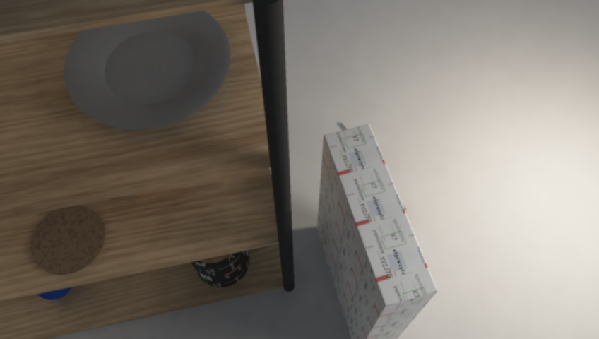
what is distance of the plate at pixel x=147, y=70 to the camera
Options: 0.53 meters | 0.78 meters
0.53 meters

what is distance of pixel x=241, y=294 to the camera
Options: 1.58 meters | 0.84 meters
0.84 meters

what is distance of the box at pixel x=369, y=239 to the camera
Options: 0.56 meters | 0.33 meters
0.56 meters

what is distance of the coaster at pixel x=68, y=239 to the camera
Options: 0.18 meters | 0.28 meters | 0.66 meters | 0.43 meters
0.66 meters

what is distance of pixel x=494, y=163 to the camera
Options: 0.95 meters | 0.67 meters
0.95 meters

